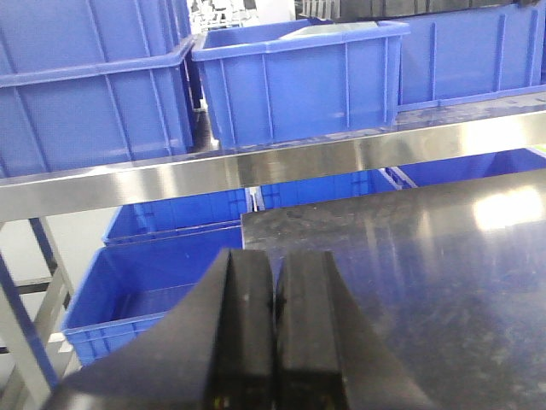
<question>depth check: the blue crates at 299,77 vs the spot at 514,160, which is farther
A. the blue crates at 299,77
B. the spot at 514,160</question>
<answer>B</answer>
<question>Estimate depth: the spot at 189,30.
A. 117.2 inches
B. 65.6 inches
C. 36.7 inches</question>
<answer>C</answer>
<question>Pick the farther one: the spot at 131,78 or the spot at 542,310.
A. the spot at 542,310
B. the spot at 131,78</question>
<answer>B</answer>
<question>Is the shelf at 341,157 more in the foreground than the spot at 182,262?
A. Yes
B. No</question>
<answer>A</answer>
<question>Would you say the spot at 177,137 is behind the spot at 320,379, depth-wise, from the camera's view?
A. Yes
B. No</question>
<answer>A</answer>
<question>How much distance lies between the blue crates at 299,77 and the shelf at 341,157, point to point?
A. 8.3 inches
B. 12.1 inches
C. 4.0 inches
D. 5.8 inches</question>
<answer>D</answer>
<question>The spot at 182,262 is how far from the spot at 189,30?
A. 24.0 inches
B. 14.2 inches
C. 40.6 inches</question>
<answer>A</answer>
